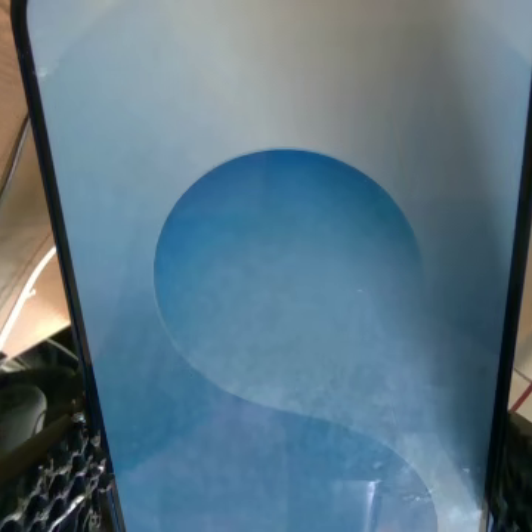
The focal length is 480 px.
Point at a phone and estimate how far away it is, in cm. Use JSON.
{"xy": [287, 141], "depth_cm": 7.4}
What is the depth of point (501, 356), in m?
0.083
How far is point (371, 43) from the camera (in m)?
0.069
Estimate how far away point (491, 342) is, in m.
0.082
